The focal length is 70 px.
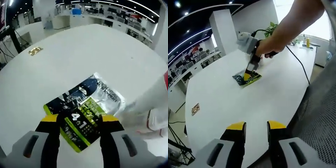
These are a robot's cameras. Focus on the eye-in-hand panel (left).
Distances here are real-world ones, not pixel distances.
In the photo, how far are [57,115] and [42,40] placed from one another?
17.32 inches

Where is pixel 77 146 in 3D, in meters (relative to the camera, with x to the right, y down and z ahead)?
(-0.009, 0.113, 0.098)

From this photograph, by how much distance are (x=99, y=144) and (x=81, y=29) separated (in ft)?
2.013

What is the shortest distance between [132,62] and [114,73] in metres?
0.135

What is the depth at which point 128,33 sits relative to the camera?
2552 millimetres

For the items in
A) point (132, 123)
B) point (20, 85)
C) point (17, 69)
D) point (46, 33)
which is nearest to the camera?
point (132, 123)

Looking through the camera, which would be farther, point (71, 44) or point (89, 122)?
point (71, 44)

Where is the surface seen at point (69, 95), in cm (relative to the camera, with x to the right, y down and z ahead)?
(-3.1, 2.4, 15.7)

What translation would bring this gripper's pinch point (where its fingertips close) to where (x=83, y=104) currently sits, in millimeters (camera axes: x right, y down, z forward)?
(-5, -12, 18)

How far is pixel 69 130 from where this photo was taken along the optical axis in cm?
11.6

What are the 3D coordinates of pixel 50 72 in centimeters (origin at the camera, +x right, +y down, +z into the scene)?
(-9.5, -3.3, 19.3)

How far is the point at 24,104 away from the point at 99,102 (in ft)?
0.591

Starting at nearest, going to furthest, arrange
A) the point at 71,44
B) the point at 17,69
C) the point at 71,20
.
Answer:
the point at 17,69 → the point at 71,44 → the point at 71,20

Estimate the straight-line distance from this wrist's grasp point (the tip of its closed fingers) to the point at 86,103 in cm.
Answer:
2.4

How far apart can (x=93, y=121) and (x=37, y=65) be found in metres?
0.232

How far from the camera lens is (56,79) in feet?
0.592

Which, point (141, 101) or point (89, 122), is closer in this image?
point (89, 122)

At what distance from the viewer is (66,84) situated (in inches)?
6.87

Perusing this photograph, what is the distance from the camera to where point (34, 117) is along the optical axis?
0.122 meters

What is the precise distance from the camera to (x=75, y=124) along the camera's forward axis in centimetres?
12.3

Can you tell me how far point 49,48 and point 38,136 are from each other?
322 millimetres

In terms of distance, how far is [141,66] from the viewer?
0.805 ft

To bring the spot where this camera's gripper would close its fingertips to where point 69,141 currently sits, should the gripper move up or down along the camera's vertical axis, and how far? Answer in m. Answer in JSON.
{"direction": "down", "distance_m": 0.052}

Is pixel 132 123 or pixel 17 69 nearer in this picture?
pixel 132 123

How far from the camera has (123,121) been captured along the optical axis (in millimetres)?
130

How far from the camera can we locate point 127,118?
133 millimetres

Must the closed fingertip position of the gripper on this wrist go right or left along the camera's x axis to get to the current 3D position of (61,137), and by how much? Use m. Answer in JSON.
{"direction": "left", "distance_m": 0.044}
